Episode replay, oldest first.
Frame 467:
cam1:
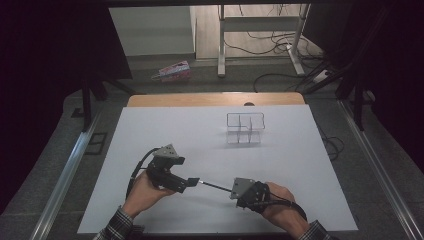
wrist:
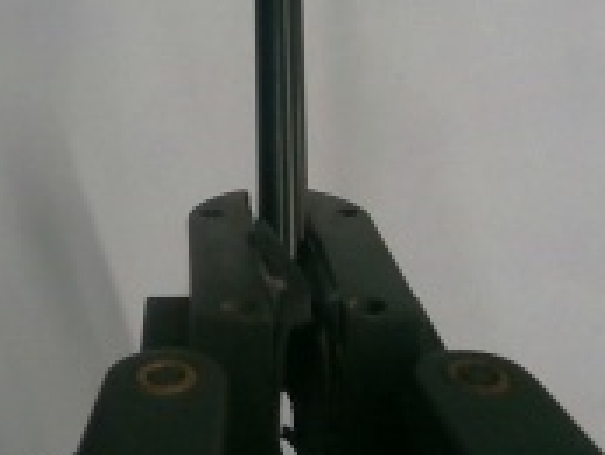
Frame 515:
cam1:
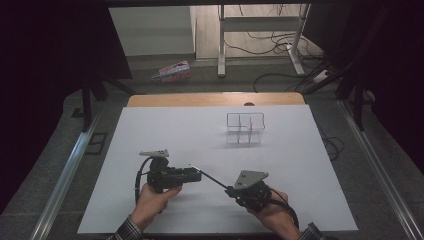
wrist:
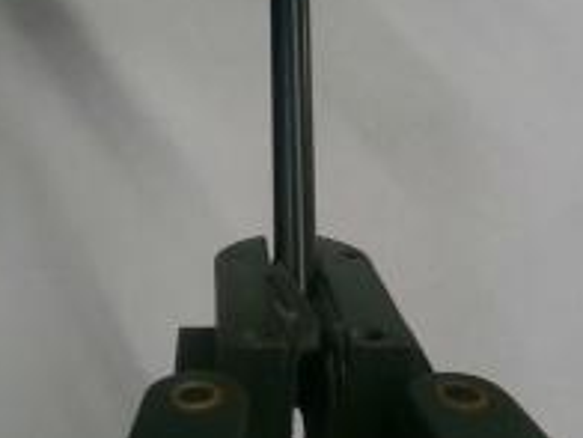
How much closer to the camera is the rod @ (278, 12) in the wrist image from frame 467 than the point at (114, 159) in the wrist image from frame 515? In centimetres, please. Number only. 10.1
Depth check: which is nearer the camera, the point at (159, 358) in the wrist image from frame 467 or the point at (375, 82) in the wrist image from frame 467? point at (159, 358) in the wrist image from frame 467
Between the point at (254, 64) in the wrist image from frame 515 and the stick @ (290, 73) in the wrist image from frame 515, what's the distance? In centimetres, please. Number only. 13.1
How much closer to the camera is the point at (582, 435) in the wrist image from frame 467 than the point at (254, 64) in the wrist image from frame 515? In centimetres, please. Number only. 16.7
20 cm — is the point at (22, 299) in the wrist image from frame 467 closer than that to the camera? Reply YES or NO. YES
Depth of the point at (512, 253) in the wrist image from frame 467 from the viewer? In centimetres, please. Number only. 19.0
